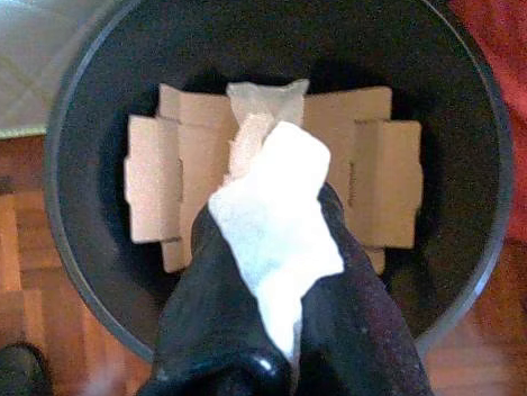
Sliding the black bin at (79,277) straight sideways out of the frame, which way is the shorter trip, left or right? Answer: left
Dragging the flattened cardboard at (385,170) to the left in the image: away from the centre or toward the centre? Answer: toward the centre
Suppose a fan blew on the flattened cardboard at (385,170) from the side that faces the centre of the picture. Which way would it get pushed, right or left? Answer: right
